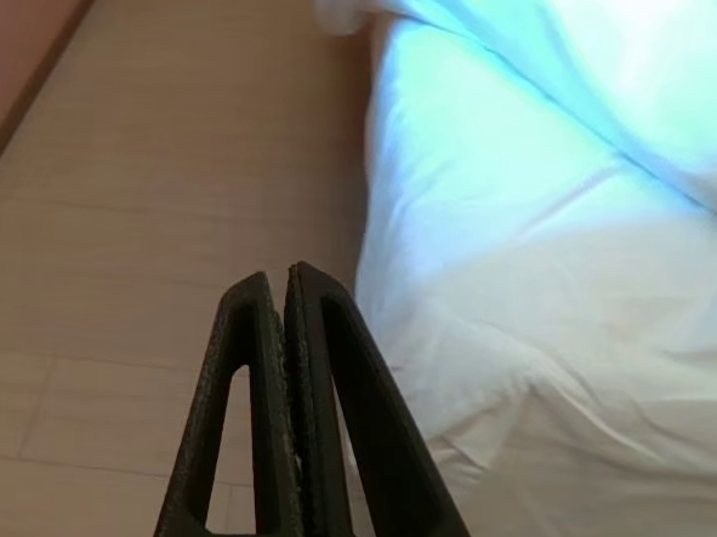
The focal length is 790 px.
[request] What distance separates point 277,246 from the camera (cm)?
[reply] Approx. 140.2 cm.
[request] How far off is point 113,468 from whoever took this picture (cm)?
[reply] Approx. 98.9 cm.
[request] How far does the camera sit from point 539,196 (cm)?
[reply] Approx. 59.7 cm.
[request] Camera distance of point 436,338 (cm)?
[reply] Approx. 52.2 cm.
[request] Kindly provide the distance between point 335,51 and point 113,468. Answer in cm.
[reply] Approx. 131.8 cm.
[request] How much deeper does point 335,51 sit in the image than point 705,156 (cm)?
[reply] Approx. 143.4 cm.
[request] How far does the camera sit from point 234,146 (cm)?
[reply] Approx. 163.5 cm.
